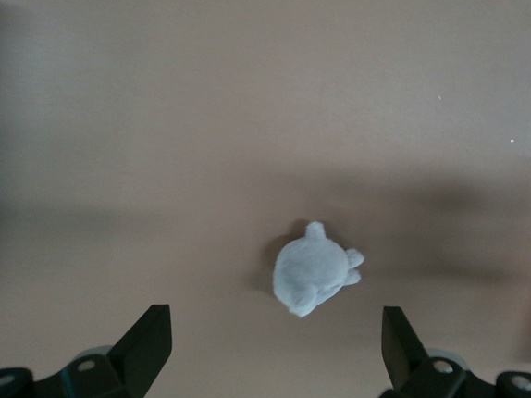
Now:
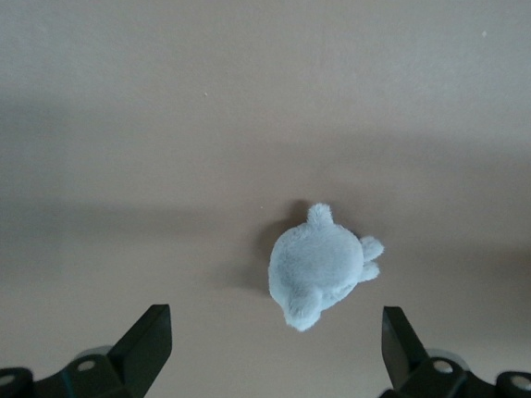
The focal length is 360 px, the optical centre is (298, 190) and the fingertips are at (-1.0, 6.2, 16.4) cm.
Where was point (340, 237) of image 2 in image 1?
[331, 248]
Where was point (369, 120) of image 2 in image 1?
[354, 159]
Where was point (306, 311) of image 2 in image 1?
[305, 301]
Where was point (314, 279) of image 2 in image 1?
[311, 278]
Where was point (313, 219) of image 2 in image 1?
[310, 234]
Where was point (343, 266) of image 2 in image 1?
[333, 269]
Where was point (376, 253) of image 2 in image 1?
[357, 262]
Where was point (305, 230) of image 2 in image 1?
[304, 242]
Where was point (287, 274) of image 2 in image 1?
[289, 275]
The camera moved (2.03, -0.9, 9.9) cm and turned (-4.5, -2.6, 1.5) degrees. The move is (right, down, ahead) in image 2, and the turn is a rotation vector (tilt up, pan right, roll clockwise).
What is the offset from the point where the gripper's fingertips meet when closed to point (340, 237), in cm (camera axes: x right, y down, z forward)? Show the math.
Match in image 1: (331, 248)
Lens distortion: small
Corrected for the turn = (331, 248) rotated by (4.5, 2.6, -1.5) degrees = (348, 218)
Disparity in y = 218 - 237 = -19 px
Pixels from centre = 218 - 190 = 28 px
Depth = (focal length * move down - pixels from centre * move ahead) / disparity = (360 * (-0.9) - 28 * 9.9) / (-19) = (-324 - 277.2) / (-19) = -601.2 / (-19) = 31.6 cm
Right of the camera = (x - centre x) * depth / focal length = (340 - 298) * 31.6 / 360 = 3.7 cm
Down from the camera = (y - centre y) * depth / focal length = (237 - 190) * 31.6 / 360 = 4.1 cm
Offset = (right, down, depth) - fingertips = (3.7, 4.1, 31.6) - (-1.0, 6.2, 16.4) = (4.7, -2.1, 15.2) cm
If I closed now, would that point be between the fingertips? no
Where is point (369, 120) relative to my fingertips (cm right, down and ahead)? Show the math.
Match in image 1: (354, 159)
Lens distortion: small
Corrected for the turn = (354, 159) rotated by (4.5, 2.6, -1.5) degrees = (370, 128)
Disparity in y = 128 - 120 = 8 px, too small to triangulate
Estimated depth ≈ 34.2 cm
Right of the camera = (x - centre x) * depth / focal length = (369 - 298) * 34.2 / 360 = 6.7 cm
Down from the camera = (y - centre y) * depth / focal length = (120 - 190) * 34.2 / 360 = -6.7 cm
Offset = (right, down, depth) - fingertips = (6.7, -6.7, 34.2) - (-1.0, 6.2, 16.4) = (7.7, -12.9, 17.8) cm
If I closed now, would that point be between the fingertips? no
